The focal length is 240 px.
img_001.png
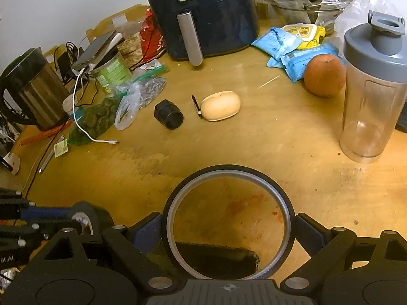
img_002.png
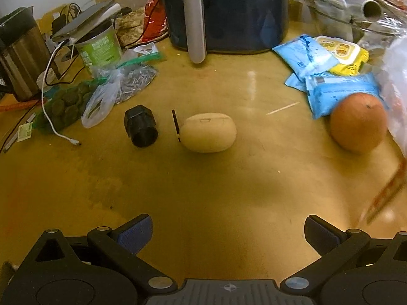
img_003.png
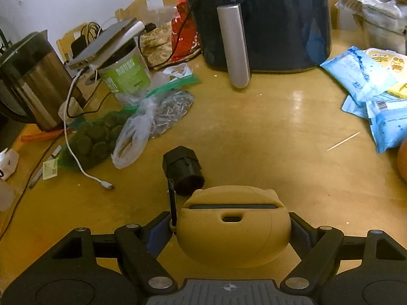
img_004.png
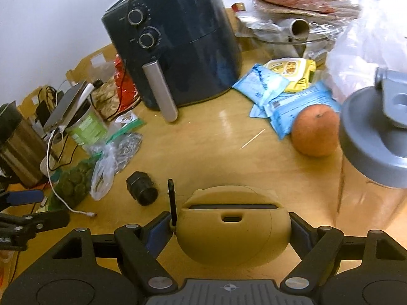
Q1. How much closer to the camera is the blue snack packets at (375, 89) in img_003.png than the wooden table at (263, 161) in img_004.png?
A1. 8.6 centimetres

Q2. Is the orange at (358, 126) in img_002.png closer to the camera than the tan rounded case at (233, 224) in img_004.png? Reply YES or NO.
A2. NO

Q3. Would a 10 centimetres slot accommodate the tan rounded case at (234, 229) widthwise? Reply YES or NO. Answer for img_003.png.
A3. YES

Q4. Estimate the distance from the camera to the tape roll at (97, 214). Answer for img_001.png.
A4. 17.0 centimetres

